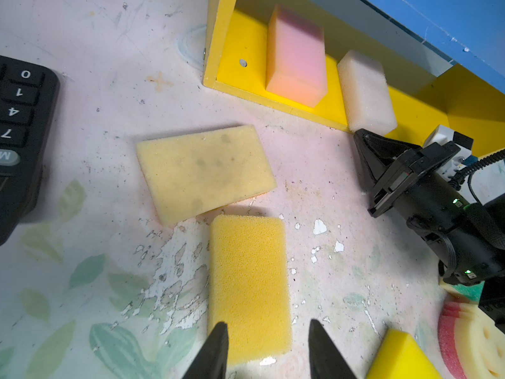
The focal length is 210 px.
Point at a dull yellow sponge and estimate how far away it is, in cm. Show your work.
Pixel: (208, 170)
Edges: (148, 187), (261, 146)
Apparent span = √((261 - 148)² + (187 - 146)²) = 120 px
Physical span ≈ 11.2 cm
Depth = focal length · physical span / apparent span = 210 · 11.2 / 120 = 19.6 cm
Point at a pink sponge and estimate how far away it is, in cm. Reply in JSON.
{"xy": [296, 67], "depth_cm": 24.5}
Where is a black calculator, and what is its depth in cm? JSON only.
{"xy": [14, 87], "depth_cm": 15.5}
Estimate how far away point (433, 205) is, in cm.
21.6
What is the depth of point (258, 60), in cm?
26.3
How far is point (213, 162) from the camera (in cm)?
20.0
